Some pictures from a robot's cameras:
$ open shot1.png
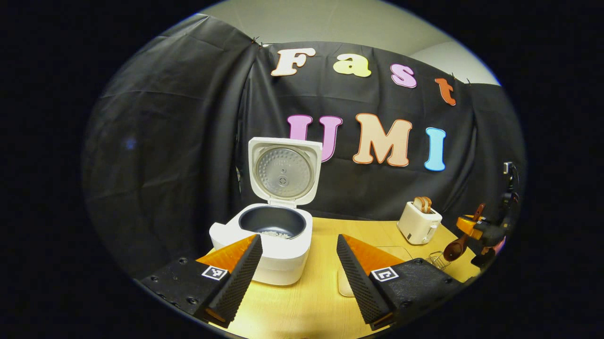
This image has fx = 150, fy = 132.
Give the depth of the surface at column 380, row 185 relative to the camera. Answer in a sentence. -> In this image, the depth of the surface at column 380, row 185 is roughly 74.4 centimeters.
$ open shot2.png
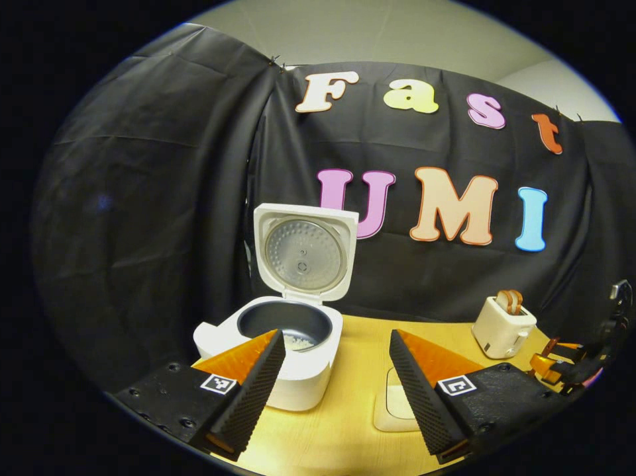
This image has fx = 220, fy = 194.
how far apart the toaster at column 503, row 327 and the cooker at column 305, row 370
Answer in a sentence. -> Taking depth into account, the toaster at column 503, row 327 and the cooker at column 305, row 370 are 52.0 centimeters apart.
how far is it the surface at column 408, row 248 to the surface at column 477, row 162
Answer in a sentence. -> In the real scene, the surface at column 408, row 248 and the surface at column 477, row 162 are separated by 46.3 centimeters, point to point.
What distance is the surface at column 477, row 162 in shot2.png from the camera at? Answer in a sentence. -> The camera is separated from the surface at column 477, row 162 in shot2.png by 56.4 centimeters.
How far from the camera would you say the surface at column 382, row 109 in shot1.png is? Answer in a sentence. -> The scene depth at the surface at column 382, row 109 in shot1.png is 65.3 centimeters.
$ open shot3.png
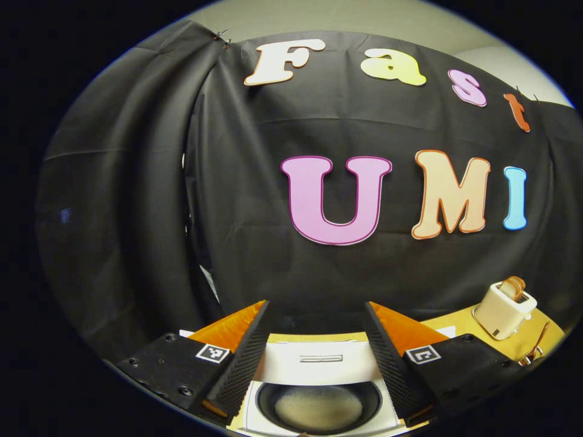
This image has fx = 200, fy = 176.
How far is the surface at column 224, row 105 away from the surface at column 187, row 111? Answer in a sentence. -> The straight-line distance between the surface at column 224, row 105 and the surface at column 187, row 111 is 12.2 centimeters.
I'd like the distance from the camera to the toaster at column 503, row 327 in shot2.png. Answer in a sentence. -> From the lens, the toaster at column 503, row 327 in shot2.png is about 34.5 centimeters away.
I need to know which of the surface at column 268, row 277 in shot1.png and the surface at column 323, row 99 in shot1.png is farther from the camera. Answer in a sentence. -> Of the two, the surface at column 268, row 277 in shot1.png and the surface at column 323, row 99 in shot1.png, the farther is the surface at column 323, row 99 in shot1.png.
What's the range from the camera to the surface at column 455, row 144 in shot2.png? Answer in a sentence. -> In camera coordinates, the surface at column 455, row 144 in shot2.png has a depth of 58.5 centimeters.
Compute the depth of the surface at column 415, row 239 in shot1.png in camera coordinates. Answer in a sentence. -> The range from the camera to the surface at column 415, row 239 in shot1.png is 42.9 centimeters.
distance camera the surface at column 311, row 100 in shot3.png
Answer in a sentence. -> The range from the camera to the surface at column 311, row 100 in shot3.png is 46.3 centimeters.
